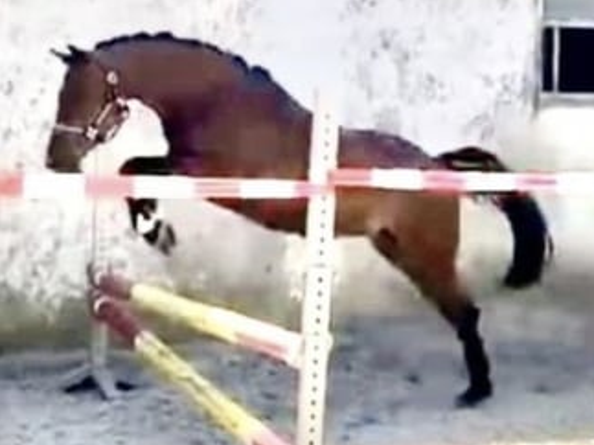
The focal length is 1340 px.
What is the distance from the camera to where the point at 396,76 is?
474 cm

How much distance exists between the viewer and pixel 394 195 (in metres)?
4.61

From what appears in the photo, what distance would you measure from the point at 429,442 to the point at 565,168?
1407mm

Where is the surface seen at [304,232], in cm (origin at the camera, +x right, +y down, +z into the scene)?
(3, 3, 465)

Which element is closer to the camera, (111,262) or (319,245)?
(319,245)

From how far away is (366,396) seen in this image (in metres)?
4.39

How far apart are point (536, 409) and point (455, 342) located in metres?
0.44

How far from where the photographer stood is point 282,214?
183 inches

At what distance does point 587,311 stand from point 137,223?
65.9 inches

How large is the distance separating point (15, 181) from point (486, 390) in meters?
2.20

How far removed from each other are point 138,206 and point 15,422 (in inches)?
37.2

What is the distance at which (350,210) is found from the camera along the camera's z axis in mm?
4601

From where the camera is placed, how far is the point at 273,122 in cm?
467

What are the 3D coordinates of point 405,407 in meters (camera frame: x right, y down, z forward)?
(0.35, 0.59, 4.30)

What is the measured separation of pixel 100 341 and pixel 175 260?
1.56ft

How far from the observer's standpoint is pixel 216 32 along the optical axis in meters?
4.56

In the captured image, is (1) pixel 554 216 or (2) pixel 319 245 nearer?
(2) pixel 319 245

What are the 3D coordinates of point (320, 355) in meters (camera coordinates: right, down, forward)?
(0.05, 0.29, 2.93)

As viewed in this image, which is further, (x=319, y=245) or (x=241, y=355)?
(x=241, y=355)

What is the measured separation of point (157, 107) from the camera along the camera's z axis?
14.8ft

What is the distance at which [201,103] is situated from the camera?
457cm
